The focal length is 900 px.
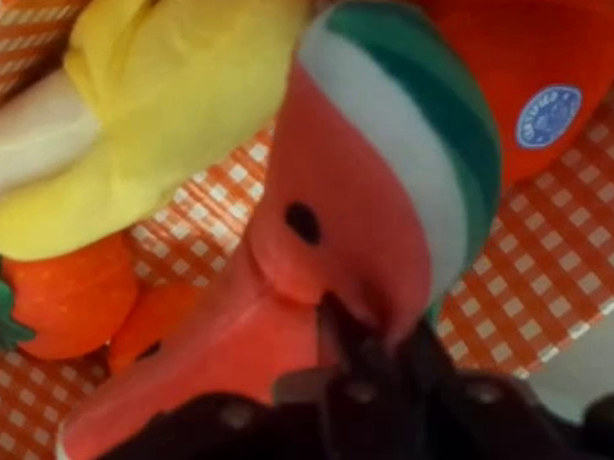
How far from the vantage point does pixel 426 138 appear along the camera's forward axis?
0.445 ft

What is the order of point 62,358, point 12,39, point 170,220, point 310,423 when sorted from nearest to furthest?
point 310,423
point 12,39
point 62,358
point 170,220

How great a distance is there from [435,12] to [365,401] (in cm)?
15.1

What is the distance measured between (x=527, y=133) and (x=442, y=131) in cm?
12.6

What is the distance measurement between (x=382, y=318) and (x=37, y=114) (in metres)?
0.157

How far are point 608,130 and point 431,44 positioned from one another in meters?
0.160

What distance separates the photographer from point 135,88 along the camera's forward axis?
0.260 m

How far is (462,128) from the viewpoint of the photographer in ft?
0.458

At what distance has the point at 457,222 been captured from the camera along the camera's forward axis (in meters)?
0.140

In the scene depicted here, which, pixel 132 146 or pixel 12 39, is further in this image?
pixel 132 146

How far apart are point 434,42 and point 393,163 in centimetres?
2.1

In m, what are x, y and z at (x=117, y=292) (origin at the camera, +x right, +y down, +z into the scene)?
(-0.065, 0.021, 0.301)

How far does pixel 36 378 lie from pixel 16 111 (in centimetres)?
9.8

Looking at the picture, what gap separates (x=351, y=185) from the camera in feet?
0.457

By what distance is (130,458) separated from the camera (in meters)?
0.109

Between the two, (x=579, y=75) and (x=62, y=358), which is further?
(x=62, y=358)

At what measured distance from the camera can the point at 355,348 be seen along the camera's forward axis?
0.146 metres

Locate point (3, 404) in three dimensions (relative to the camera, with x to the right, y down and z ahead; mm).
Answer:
(-101, 58, 291)

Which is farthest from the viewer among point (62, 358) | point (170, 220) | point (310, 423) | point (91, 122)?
point (170, 220)

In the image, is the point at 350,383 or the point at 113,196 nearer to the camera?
the point at 350,383

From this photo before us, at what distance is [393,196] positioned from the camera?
13.8 centimetres

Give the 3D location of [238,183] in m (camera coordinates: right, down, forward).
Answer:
(-0.025, -0.017, 0.330)

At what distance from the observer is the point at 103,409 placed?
7.10 inches
